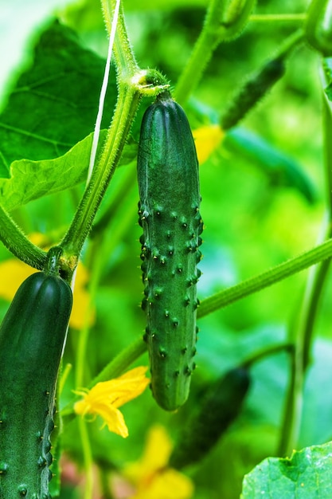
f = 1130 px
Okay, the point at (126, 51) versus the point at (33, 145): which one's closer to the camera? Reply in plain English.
It's the point at (126, 51).
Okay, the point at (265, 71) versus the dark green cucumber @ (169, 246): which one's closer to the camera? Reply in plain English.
It's the dark green cucumber @ (169, 246).
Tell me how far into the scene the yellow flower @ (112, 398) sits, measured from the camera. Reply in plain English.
Maybe 47.1 cm.
